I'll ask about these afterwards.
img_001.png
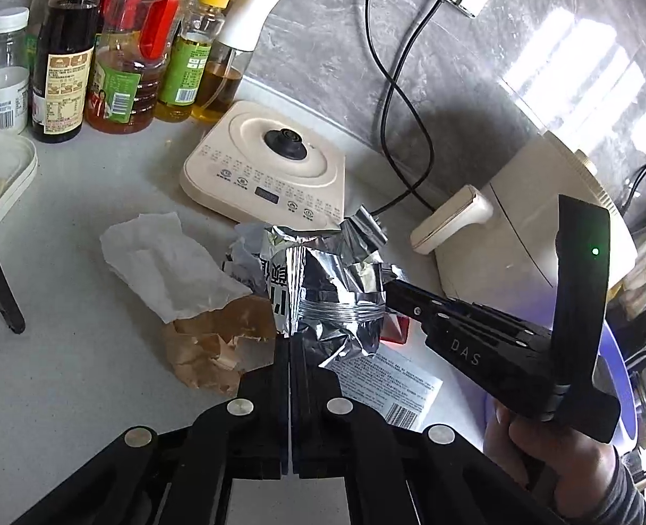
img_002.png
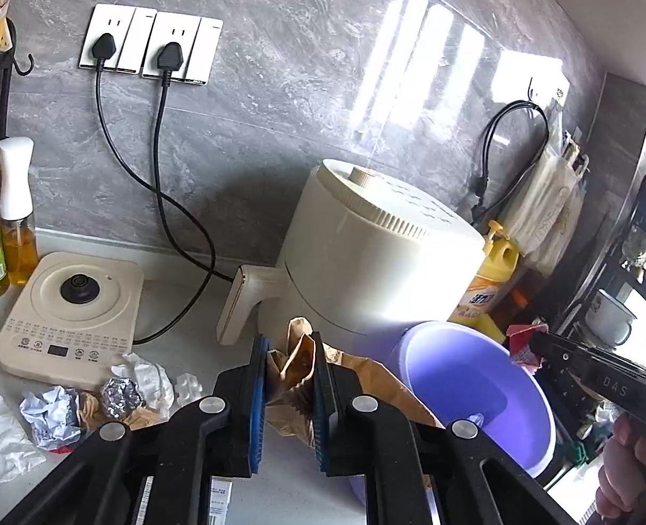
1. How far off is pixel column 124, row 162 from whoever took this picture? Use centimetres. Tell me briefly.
About 35.8 cm from the camera.
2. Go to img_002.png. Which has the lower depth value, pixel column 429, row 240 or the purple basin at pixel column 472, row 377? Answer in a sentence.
Pixel column 429, row 240 is the nearer one.
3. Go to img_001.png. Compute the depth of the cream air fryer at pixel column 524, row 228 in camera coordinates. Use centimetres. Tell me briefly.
32.5 cm.
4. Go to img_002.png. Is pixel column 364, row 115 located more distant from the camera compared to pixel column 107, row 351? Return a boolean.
true
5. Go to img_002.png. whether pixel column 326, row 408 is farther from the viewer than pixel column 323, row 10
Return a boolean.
false
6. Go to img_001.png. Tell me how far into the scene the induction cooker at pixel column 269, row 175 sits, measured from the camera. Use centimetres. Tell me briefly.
Approximately 32.9 cm.
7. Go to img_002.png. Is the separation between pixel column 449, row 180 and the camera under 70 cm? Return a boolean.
true
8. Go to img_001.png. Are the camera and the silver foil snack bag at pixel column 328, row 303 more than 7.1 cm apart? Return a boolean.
true
